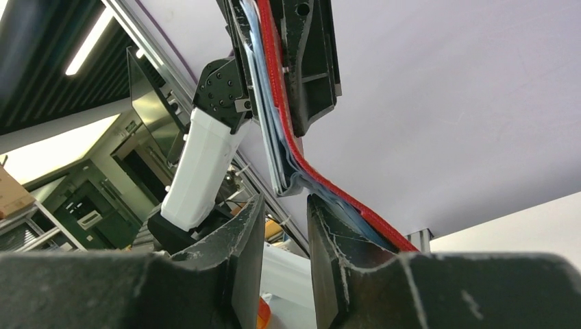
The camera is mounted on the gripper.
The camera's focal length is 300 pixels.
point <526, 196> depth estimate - 576 millimeters.
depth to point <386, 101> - 587 millimeters.
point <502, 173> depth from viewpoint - 574 millimeters.
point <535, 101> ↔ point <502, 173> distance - 144 millimeters.
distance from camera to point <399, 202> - 674 millimeters.
